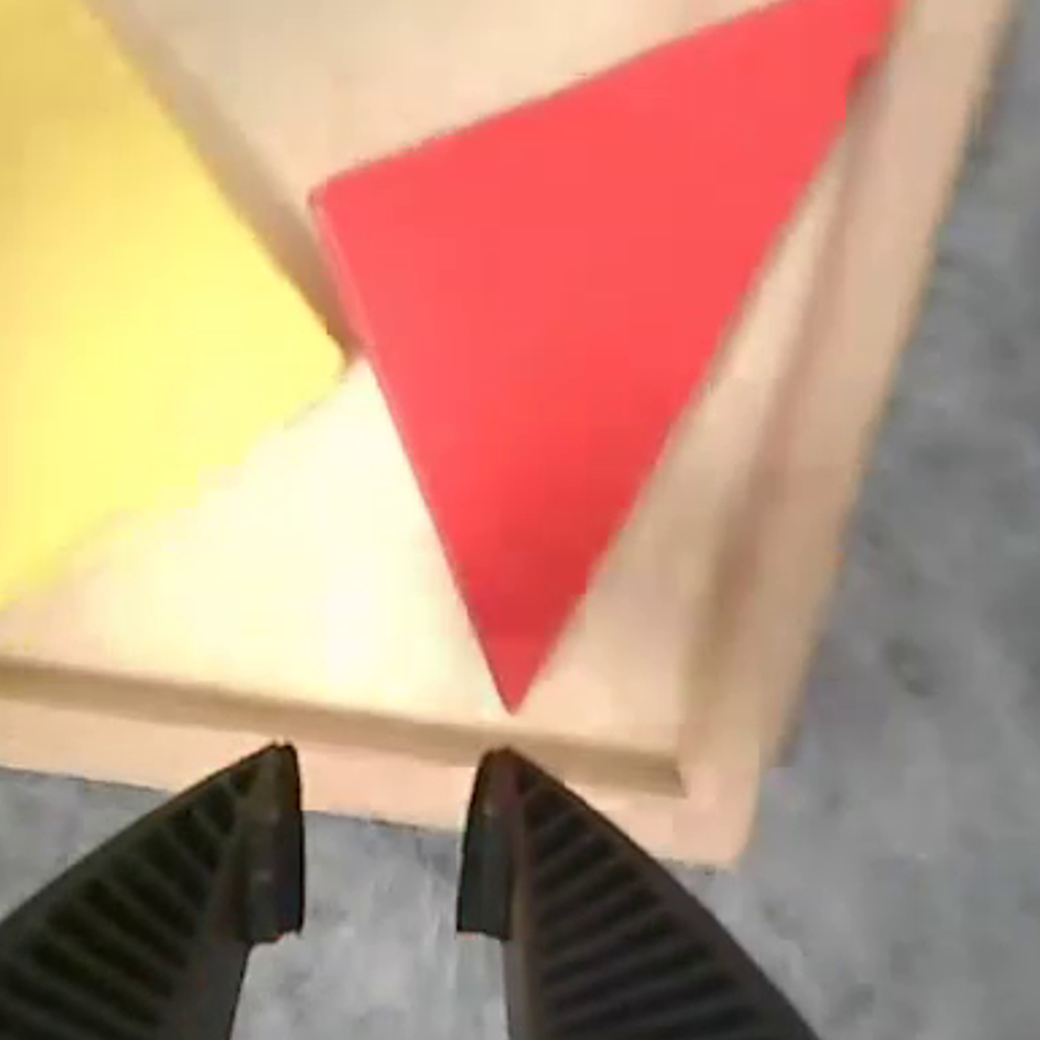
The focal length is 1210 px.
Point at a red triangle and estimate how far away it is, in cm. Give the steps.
Location: (587, 298)
Edges: (393, 154), (722, 340)
Apparent span = sqrt((722 - 393)**2 + (340 - 154)**2) = 378 px
Real span ~ 4.4 cm
Distance = focal length * real span / apparent span = 1210 * 4.4 / 378 = 14.1 cm
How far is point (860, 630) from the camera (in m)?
0.161
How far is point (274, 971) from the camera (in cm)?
17.9
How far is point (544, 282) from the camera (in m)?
0.140
